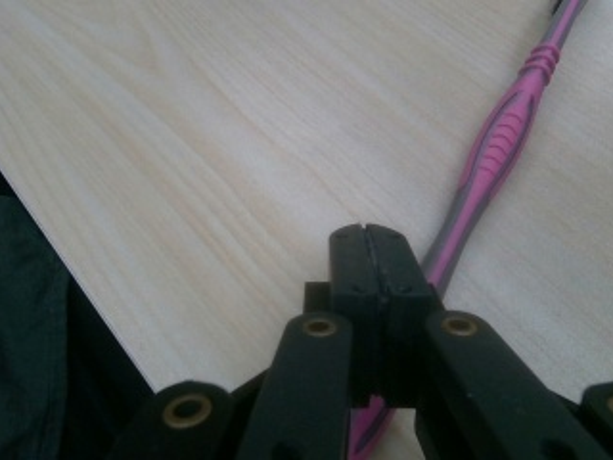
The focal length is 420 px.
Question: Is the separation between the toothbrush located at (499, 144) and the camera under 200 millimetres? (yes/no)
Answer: Yes

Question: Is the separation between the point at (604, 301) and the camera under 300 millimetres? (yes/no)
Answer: Yes

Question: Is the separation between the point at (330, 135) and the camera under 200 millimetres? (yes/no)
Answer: Yes

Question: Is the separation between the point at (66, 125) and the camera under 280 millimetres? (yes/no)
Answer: Yes

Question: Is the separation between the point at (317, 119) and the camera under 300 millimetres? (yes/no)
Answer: Yes

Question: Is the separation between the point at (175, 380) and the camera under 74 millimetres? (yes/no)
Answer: No

